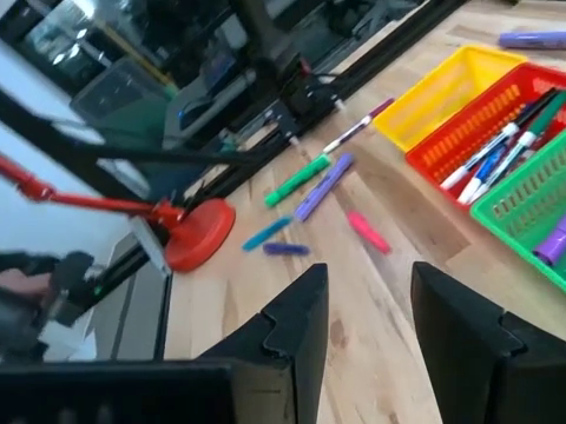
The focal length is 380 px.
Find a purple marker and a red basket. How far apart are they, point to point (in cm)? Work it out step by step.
Purple marker: pixel (321, 190), depth ≈ 53.4 cm
Red basket: pixel (454, 141), depth ≈ 39.4 cm
Gap in the image plane ≈ 14.9 cm
Depth gap = 53.4 - 39.4 = 14.0 cm
Total distance = √(gap in the image plane² + depth gap²) = √(14.9² + 14.0²) = 20.4 cm
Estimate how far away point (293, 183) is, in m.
0.599
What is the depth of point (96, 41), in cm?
318.0
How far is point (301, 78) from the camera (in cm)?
69.6
